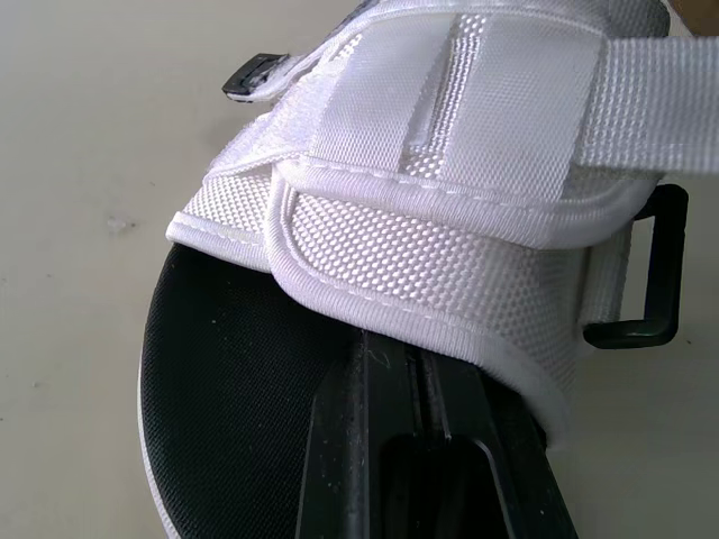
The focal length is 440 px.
Give me the range from the camera to the black insole at pixel column 236, row 382. Report lengths in centimetres. Just the number. -> 9.7
Report the depth value at the spot at column 515, row 349. Report lengths in centimetres. Just the number. -> 6.7
Compute the norm of the vector from the black insole at pixel column 236, row 382 to the spot at column 417, row 48. Report lengths in centimetres. Just the number. -> 7.8
What depth does the camera see the spot at column 379, row 130 at (centimetres)? Just the number. -> 7.8
